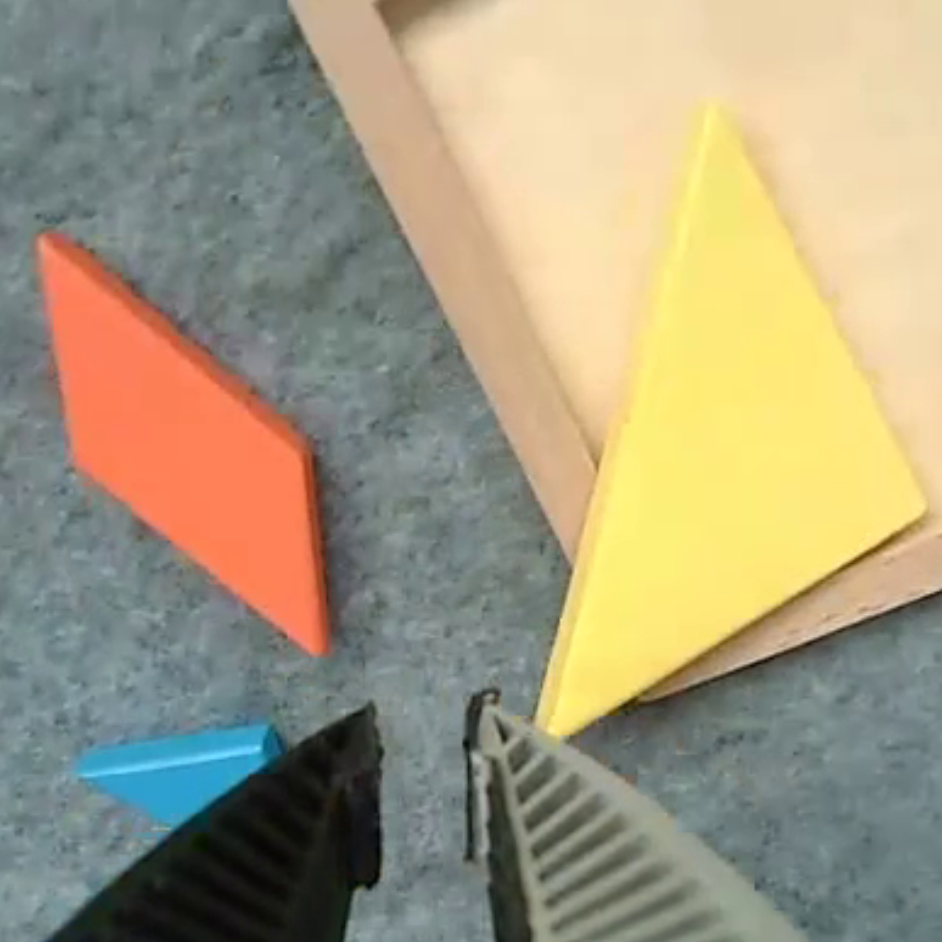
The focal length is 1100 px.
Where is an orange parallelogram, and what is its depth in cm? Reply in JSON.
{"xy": [188, 444], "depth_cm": 16.3}
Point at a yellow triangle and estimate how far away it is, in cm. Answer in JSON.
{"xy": [736, 461], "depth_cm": 15.8}
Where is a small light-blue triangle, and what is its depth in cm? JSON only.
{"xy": [181, 770], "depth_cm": 18.5}
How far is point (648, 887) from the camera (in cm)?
9.4
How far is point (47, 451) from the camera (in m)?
0.17
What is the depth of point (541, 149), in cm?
15.4
